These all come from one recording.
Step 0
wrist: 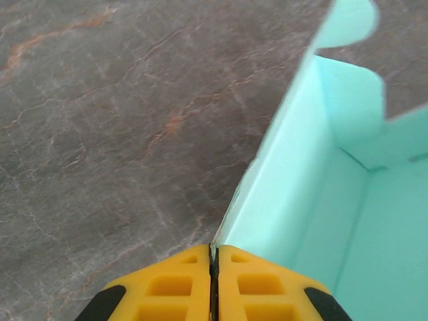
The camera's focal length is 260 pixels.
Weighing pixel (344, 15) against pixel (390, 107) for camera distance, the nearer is pixel (344, 15).
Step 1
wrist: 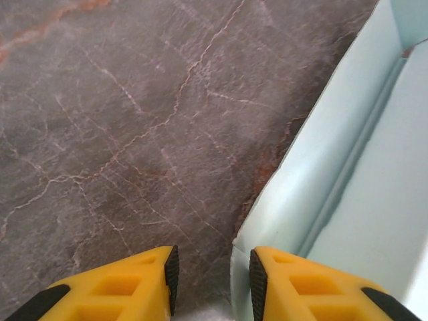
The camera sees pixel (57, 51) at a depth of 96 millimeters.
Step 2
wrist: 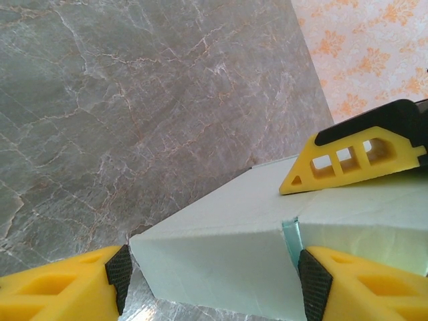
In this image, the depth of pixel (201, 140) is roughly 224 millimeters.
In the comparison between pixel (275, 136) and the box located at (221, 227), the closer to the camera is the box located at (221, 227).
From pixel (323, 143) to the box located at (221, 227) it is 59 millimeters.
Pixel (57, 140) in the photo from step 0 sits 170 millimeters from the camera.
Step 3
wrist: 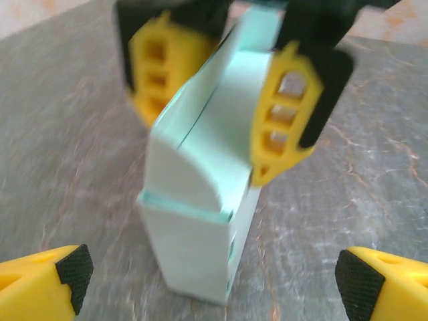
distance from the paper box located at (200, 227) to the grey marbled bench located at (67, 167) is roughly 198 millimeters
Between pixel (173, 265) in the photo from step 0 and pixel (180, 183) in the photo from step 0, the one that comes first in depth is pixel (173, 265) in the photo from step 0.
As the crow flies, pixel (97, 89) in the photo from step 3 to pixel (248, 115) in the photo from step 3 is 280 millimeters.
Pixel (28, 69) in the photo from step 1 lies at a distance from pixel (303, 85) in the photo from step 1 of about 117 millimeters.
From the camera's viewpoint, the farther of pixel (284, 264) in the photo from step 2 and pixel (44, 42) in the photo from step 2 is pixel (44, 42) in the photo from step 2.
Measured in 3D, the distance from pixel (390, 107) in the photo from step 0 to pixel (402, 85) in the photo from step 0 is 39 millimeters.
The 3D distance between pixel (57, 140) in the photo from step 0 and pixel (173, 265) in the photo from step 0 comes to 138 millimeters.
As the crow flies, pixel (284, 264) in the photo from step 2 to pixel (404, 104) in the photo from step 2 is 73 millimeters.
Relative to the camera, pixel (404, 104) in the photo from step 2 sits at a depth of 95 millimeters.
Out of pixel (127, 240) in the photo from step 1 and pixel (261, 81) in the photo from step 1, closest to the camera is pixel (127, 240) in the photo from step 1.
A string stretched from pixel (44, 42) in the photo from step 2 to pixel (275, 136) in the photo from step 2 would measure 259 millimeters.
